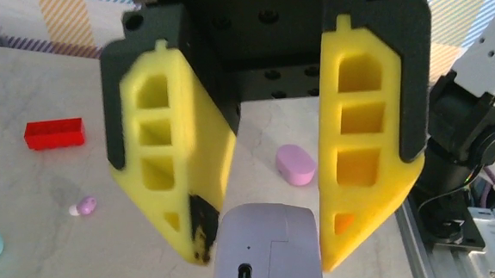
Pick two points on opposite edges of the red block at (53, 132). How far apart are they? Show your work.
Physical size ≈ 3.7 cm
Edges: (53, 119), (55, 148)
Size in pixels = √((55 - 53)² + (148 - 119)²) = 29 px
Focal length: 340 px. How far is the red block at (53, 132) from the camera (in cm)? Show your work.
Distance = focal length × physical size / size in pixels = 340 × 3.7 / 29 = 43.4 cm
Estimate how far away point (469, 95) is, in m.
0.338
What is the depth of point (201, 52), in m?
0.110
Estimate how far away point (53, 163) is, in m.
0.411
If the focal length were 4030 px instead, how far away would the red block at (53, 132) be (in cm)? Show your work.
Distance = focal length × physical size / size in pixels = 4030 × 3.7 / 29 = 514.2 cm
